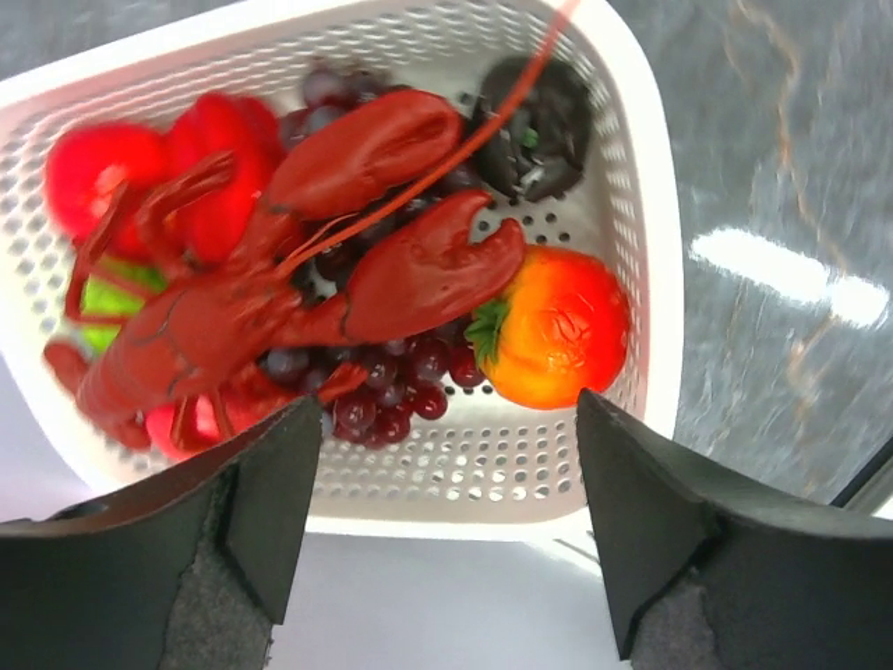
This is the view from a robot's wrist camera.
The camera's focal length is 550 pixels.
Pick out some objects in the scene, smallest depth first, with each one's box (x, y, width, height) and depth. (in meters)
1. orange red tomato: [466, 246, 165, 163], 0.222 m
2. dark grape bunch: [280, 59, 203, 159], 0.232 m
3. red toy lobster: [45, 22, 513, 427], 0.234 m
4. red bell pepper: [166, 92, 117, 172], 0.258 m
5. red bell pepper: [45, 121, 122, 141], 0.274 m
6. white plastic basket: [0, 0, 682, 539], 0.284 m
7. green plastic fruit: [81, 260, 85, 93], 0.286 m
8. red bell pepper: [145, 394, 133, 68], 0.290 m
9. dark grape bunch: [260, 320, 224, 129], 0.306 m

